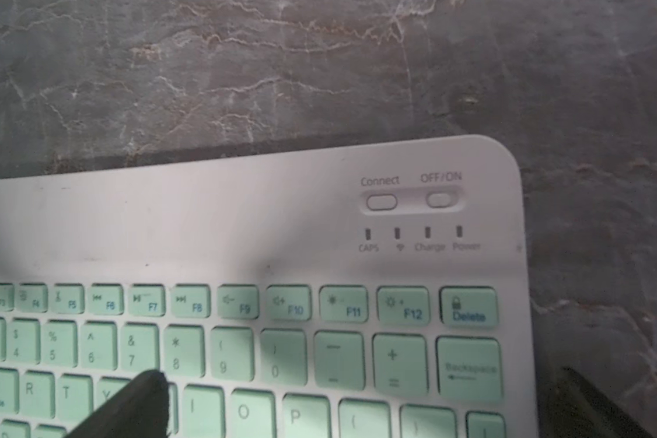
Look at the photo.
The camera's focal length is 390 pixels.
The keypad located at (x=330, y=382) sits 0.017 m from the gripper's fingertips.
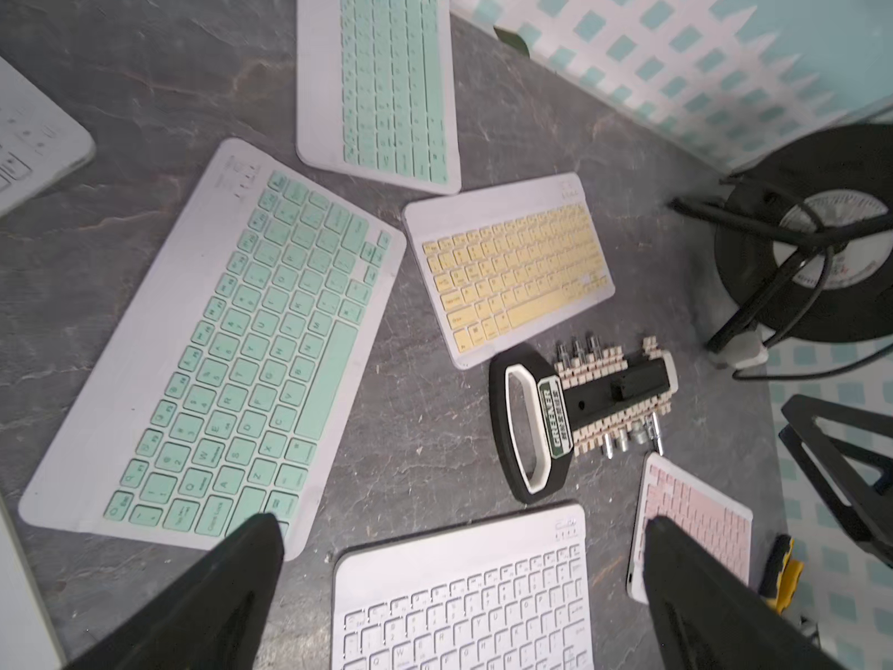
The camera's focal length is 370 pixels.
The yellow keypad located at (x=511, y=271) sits 0.312 m from the gripper's fingertips.
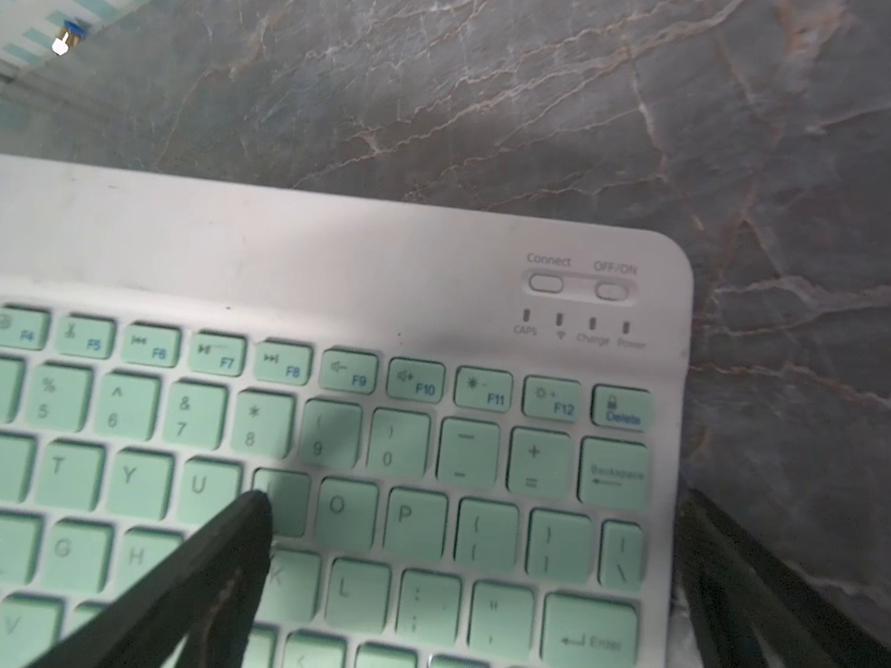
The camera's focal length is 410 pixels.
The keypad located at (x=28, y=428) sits 0.117 m from the gripper's fingertips.
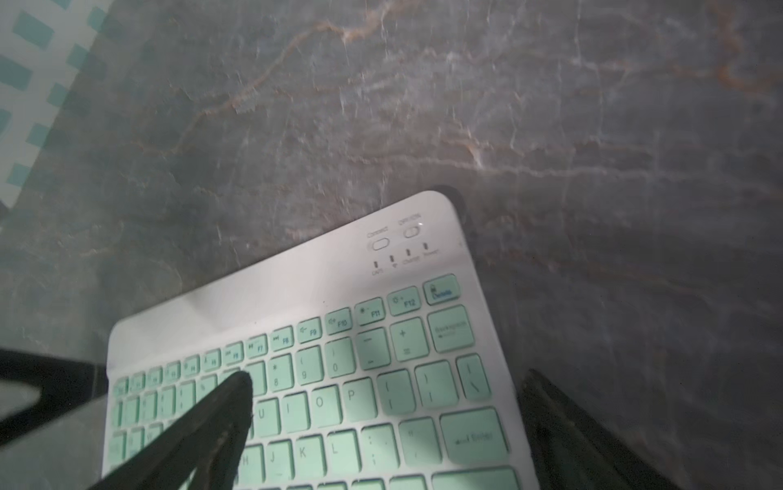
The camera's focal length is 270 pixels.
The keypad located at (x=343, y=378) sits 0.034 m from the gripper's fingertips.
